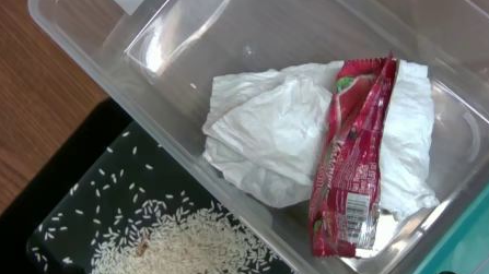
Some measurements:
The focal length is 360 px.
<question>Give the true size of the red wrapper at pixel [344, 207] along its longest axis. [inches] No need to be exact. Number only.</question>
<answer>5</answer>
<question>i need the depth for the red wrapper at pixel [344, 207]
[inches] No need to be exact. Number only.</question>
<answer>9</answer>
